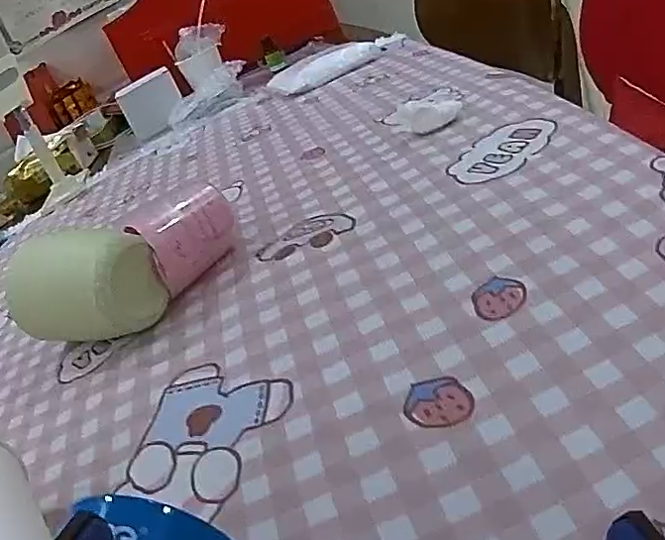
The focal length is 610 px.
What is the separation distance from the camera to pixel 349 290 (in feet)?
1.098

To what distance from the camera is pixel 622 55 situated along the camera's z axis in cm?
58.0

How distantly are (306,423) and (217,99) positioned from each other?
0.675 meters

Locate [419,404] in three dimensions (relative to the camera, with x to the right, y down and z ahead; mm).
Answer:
(36, 55, 244)

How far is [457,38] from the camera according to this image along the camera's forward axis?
36.08 inches

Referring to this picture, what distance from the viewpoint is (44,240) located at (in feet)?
1.269

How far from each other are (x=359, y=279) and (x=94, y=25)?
1151 mm

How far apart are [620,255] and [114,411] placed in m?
0.282

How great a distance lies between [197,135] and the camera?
79.2 cm

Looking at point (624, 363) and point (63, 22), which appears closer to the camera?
point (624, 363)

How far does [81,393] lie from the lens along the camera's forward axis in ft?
1.172

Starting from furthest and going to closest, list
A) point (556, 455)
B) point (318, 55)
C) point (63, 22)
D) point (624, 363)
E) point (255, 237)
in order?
point (63, 22) → point (318, 55) → point (255, 237) → point (624, 363) → point (556, 455)

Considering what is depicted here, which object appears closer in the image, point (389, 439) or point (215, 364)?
point (389, 439)

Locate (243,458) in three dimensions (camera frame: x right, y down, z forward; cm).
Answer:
(-3.9, 8.1, 25.6)

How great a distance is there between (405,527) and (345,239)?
0.217 meters

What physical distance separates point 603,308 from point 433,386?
0.082 metres

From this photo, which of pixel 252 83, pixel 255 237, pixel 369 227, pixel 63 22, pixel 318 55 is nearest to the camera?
pixel 369 227

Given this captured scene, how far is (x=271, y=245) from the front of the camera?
419mm

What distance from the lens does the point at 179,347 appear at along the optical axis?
35.5cm

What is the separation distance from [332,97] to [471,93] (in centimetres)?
20.6

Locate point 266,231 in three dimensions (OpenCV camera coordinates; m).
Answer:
(-0.048, -0.028, 0.440)

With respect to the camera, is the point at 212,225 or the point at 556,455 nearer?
the point at 556,455

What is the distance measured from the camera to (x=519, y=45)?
29.62 inches
